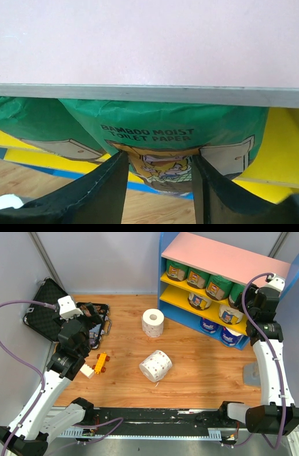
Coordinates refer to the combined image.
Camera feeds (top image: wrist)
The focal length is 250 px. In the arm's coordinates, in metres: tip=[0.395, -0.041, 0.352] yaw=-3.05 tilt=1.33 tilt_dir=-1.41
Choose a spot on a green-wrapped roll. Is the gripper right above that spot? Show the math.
Green-wrapped roll: pixel (175, 130)
Spot straight below the gripper: (158, 158)
Gap right in the image ≈ 0.024 m
Gap up in the image ≈ -0.005 m, ignoring height (the point only appears above the landing spot because of the viewpoint)
Image right, in the arm's axes = (cos(yaw), sin(yaw)) = (cos(-3.05), sin(-3.05)) = (-0.996, -0.091)
Image up, in the arm's axes = (-sin(yaw), cos(yaw)) = (0.091, -0.996)
Move = gap right × image right + gap up × image up = 0.024 × (-0.996, -0.091) + (-0.005) × (0.091, -0.996) = (-0.024, 0.003) m
New position = tip + move = (0.395, -0.041) + (-0.024, 0.003) = (0.371, -0.038) m
Distance to move = √((-0.024)² + 0.003²) = 0.024 m
Lined up (within 0.02 m)? 0.024 ≥ 0.02, so no
